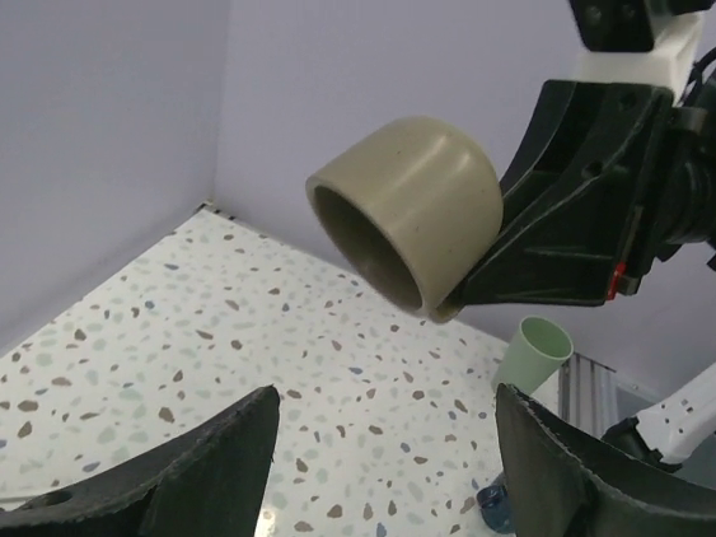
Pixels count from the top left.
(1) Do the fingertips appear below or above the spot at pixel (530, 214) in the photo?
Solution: Below.
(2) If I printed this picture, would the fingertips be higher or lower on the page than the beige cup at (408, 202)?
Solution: Lower.
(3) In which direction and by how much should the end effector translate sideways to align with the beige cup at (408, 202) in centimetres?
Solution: right 0.7
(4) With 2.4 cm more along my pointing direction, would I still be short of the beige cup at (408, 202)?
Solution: Yes.
